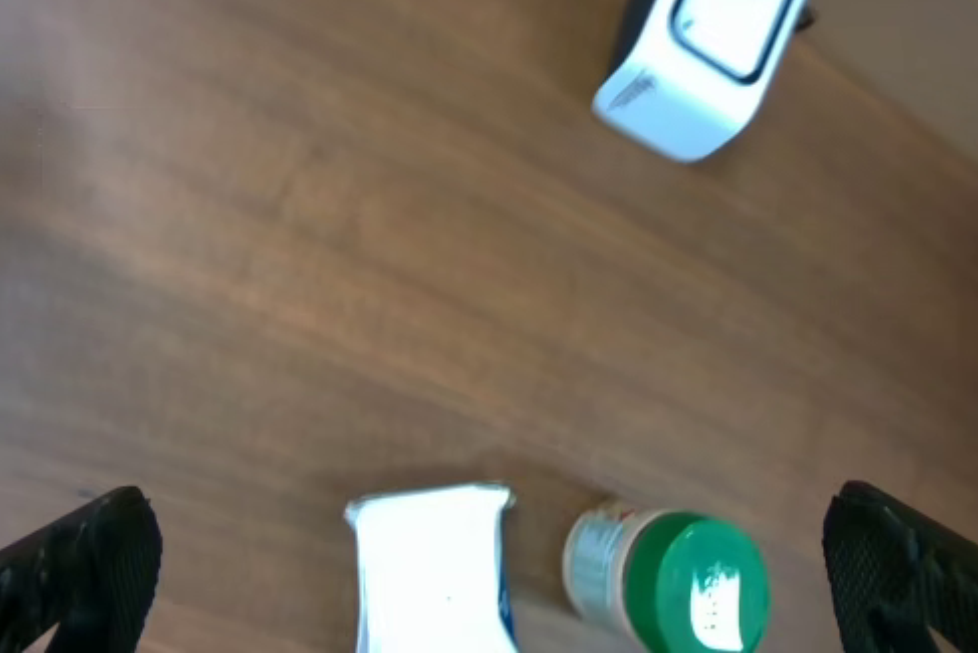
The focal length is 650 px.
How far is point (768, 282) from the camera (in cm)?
45.7
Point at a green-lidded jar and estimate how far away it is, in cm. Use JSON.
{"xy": [661, 565], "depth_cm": 28.1}
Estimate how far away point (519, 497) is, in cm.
35.0
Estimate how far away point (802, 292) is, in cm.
47.0
